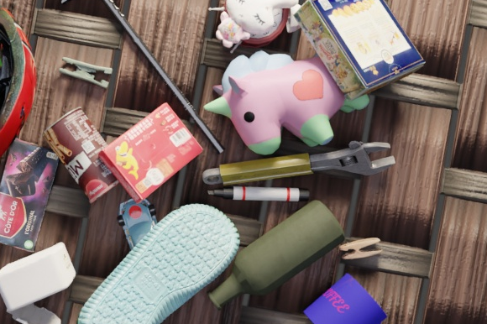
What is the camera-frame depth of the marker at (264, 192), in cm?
111.6
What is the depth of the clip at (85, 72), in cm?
111.6
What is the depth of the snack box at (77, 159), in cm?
109.1
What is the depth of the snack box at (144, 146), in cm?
108.3
